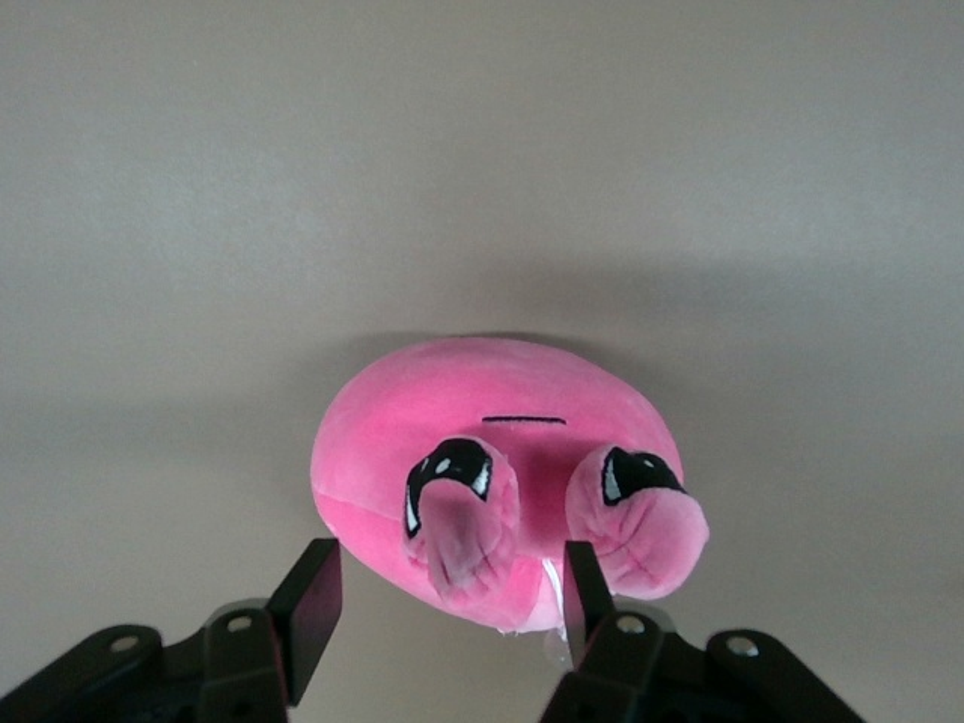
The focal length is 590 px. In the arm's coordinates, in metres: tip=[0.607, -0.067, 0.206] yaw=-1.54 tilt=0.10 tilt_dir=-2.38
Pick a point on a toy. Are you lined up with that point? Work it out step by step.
Toy: at (482, 454)
Spot straight below the gripper: (449, 547)
Gap right in the picture ~ 0.013 m
Gap up in the picture ~ 0.024 m
Picture right, in the arm's axes = (cos(yaw), sin(yaw)) = (cos(-1.54), sin(-1.54)) = (0.031, -1.000)
Picture up, in the arm's axes = (-sin(yaw), cos(yaw)) = (1.000, 0.031)
Move = gap right * picture right + gap up * picture up = 0.013 * (0.031, -1.000) + 0.024 * (1.000, 0.031) = (0.024, -0.012) m
Goal = tip + move = (0.607, -0.067) + (0.024, -0.012) = (0.631, -0.079) m
Length of the move = sqrt(0.024**2 + (-0.012)**2) = 0.027 m
Lined up (within 0.02 m)? 0.027 >= 0.02, so no
